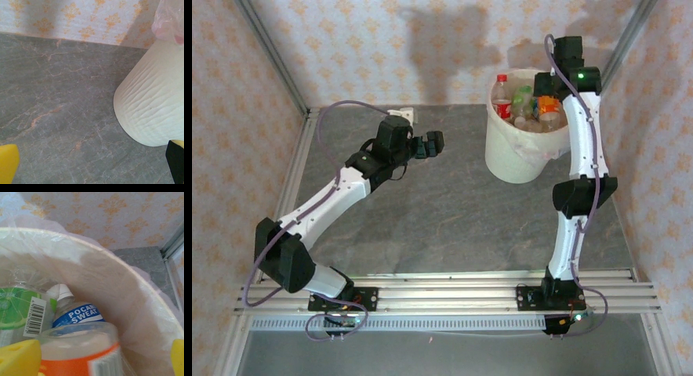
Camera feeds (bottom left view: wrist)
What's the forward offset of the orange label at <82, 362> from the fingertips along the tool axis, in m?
0.014 m
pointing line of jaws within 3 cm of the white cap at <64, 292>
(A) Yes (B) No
B
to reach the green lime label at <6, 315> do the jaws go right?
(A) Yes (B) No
B
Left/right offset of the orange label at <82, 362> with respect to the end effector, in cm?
1.7 cm to the left
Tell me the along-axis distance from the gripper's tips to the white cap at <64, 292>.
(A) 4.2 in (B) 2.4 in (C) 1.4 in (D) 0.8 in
A
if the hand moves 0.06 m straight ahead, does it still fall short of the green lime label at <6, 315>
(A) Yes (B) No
B
